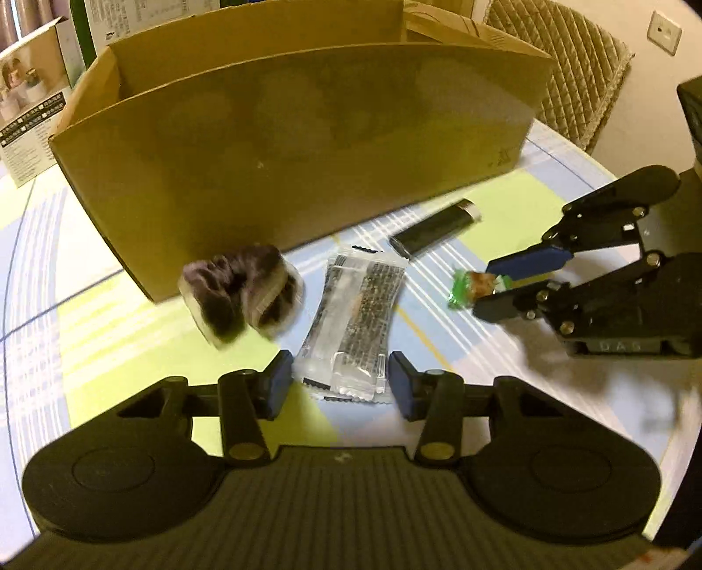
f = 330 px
Query: What depth does the camera see the spot at (184, 199) at?
Result: about 6 inches
Query: What depth does the camera see the spot at (194, 78) at?
Result: about 4 inches
Query: What depth does the camera see the spot at (67, 313) at?
Result: about 7 inches
Query: What depth does the camera see the spot at (585, 72) at?
Result: about 20 inches
Query: What depth does the camera see the spot at (213, 103) at?
Result: about 4 inches
Query: What depth does the camera see the spot at (598, 177) at?
Result: about 12 inches
Query: In this photo, does the spot at (323, 28) lie less than 7 inches from the point the shot was taken from? Write 1 for yes and 0 for no.
Result: 0
Query: What distance separates the spot at (67, 313) from the spot at (323, 28)?
Result: about 14 inches
